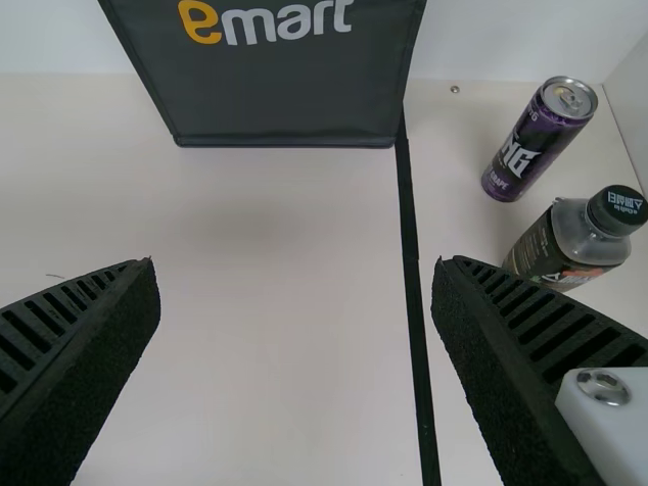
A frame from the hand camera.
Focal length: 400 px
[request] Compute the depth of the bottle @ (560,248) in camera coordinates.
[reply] 351 mm
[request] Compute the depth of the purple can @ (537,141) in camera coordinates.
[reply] 404 mm
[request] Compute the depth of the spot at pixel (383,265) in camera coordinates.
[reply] 465 mm
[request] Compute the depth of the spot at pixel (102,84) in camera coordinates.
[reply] 580 mm
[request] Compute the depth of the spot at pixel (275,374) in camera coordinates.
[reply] 412 mm
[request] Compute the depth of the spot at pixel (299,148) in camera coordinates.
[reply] 534 mm
